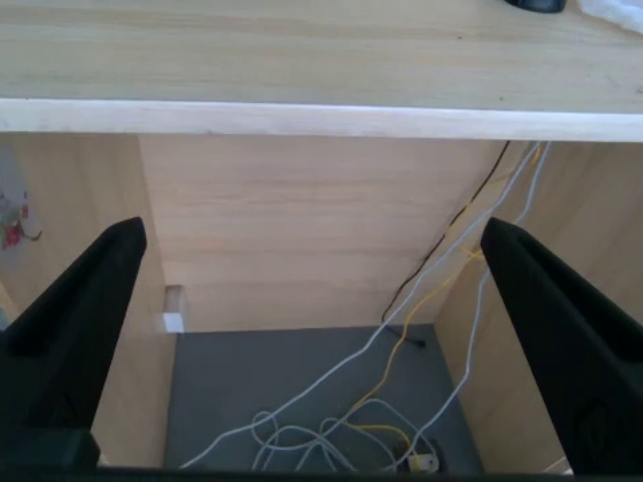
Of the spot at (504, 137) and the spot at (407, 287), the more distant from the viewpoint is the spot at (407, 287).
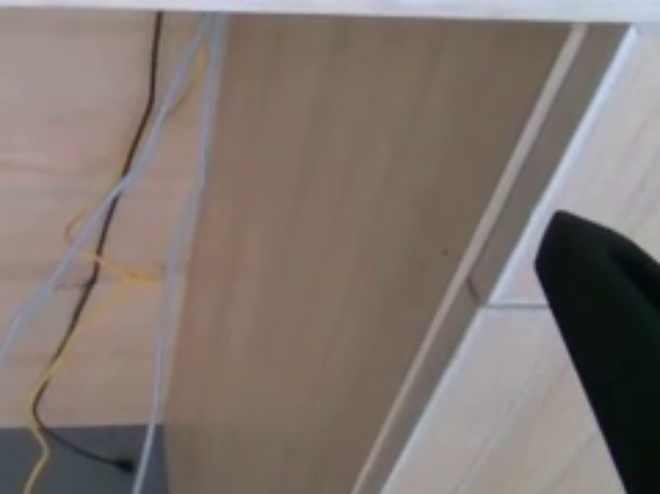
Of the spot at (379, 97) and the spot at (114, 429), the more distant from the viewpoint is the spot at (114, 429).
